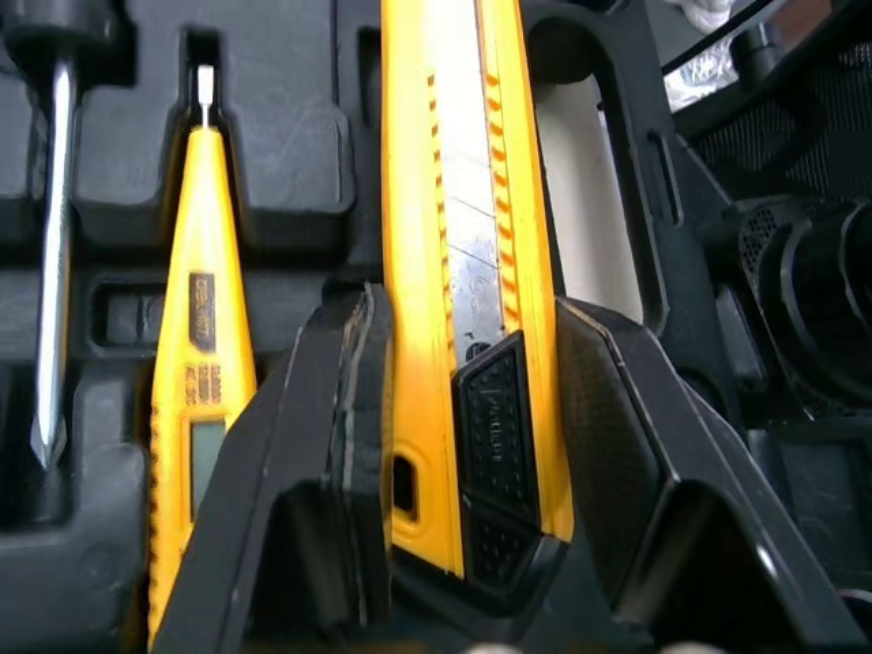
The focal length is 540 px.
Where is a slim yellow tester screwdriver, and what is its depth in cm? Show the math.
Pixel: (205, 368)
Edges: (158, 350), (252, 360)
Span in pixels = √((252 − 158)² + (360 − 350)²) = 95 px
Actual span ≈ 1.5 cm
Depth = focal length × actual span ÷ span in pixels = 540 × 1.5 ÷ 95 = 8.5 cm
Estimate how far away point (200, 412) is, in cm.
8.9
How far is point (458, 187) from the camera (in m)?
0.096
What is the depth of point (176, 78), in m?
0.099
